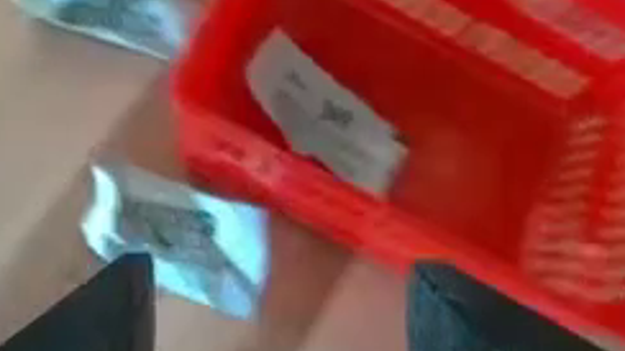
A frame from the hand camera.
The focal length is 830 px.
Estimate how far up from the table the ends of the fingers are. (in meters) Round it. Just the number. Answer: 0.14
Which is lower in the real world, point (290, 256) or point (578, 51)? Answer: point (290, 256)
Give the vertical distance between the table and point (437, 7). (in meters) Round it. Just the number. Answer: 0.02
